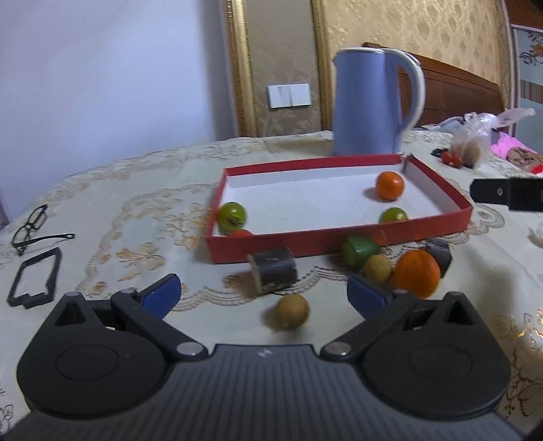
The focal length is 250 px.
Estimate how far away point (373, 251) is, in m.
0.210
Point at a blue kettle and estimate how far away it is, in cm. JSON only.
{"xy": [369, 101], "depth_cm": 40.6}
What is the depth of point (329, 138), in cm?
64.2
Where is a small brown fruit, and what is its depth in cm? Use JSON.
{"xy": [291, 310], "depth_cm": 17.1}
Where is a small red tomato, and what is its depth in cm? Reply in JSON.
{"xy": [242, 232], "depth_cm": 25.2}
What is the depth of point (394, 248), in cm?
24.3
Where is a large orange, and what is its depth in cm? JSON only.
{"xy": [416, 276], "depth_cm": 16.6}
